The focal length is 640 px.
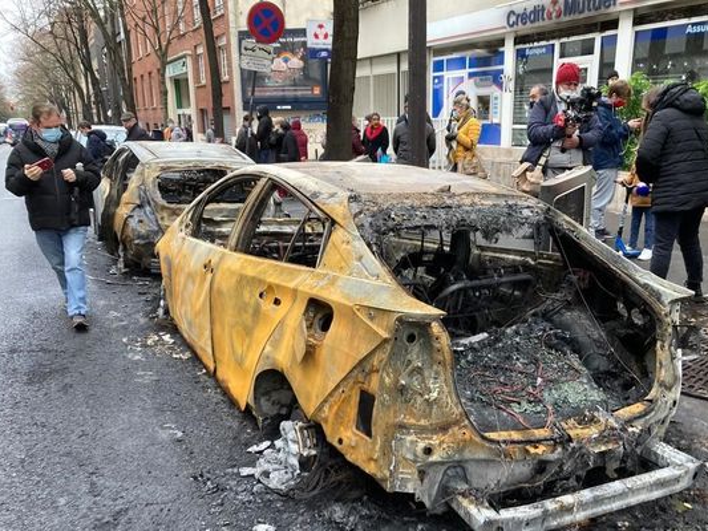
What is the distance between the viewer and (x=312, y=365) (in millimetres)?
2856

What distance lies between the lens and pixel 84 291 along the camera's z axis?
5.96 m

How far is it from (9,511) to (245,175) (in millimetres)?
2393

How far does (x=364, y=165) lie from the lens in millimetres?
4230

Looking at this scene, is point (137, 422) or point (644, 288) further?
point (137, 422)

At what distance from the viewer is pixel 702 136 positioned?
5.27 m

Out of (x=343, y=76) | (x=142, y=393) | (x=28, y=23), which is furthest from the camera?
(x=28, y=23)

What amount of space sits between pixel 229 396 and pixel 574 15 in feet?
38.9

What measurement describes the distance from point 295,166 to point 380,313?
73.4 inches

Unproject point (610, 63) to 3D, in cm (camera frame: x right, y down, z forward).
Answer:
(517, -408, 1272)

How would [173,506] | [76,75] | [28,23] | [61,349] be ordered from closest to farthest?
[173,506] < [61,349] < [28,23] < [76,75]

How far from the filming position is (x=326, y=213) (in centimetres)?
325

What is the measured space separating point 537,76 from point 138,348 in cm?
1218

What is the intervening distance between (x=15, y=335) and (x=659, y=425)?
5234mm

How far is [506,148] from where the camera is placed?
1490cm

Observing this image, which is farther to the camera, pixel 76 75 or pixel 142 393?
pixel 76 75

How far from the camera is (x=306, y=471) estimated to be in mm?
2994

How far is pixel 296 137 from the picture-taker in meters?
14.3

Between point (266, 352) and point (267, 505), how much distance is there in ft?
2.47

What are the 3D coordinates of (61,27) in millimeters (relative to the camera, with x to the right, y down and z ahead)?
(-18409, -15028, 40510)

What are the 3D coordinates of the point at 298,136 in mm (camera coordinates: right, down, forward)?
(-1295, -3012, 14829)

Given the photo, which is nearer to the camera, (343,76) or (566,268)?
(566,268)

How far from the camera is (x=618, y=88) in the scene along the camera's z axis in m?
7.04
